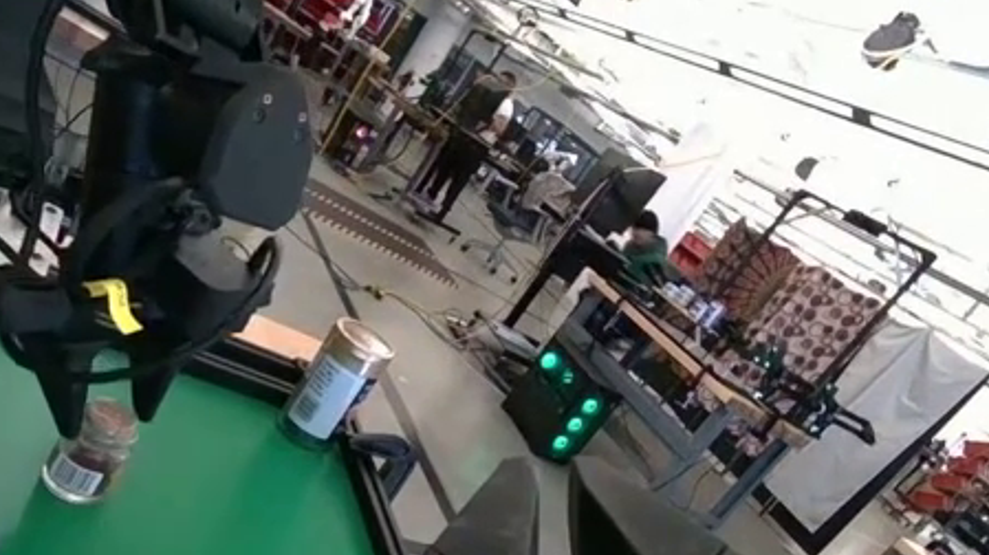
Prompt: After a quarter turn counterclockwise, is the can at (x=344, y=373) above or below the jar at (x=84, y=465)?
A) below B) above
Response: B

Prompt: Which way would you flick the jar at (x=84, y=465), left or right from the camera's view, to shrink its gap to the can at (x=344, y=373)?
A) right B) left
Response: A

